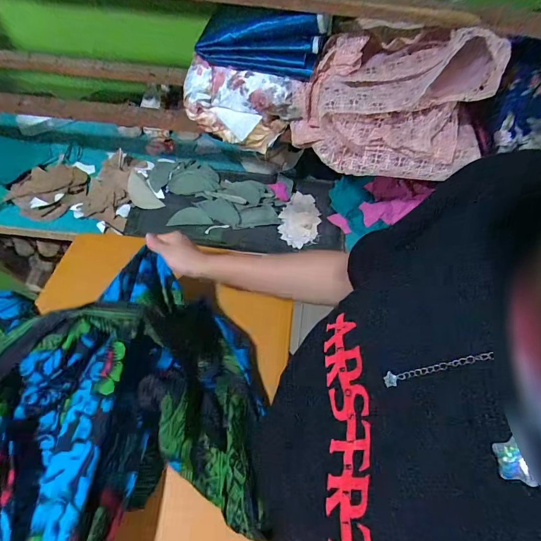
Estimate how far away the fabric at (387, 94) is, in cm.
60.6
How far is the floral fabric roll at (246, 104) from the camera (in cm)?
65.4
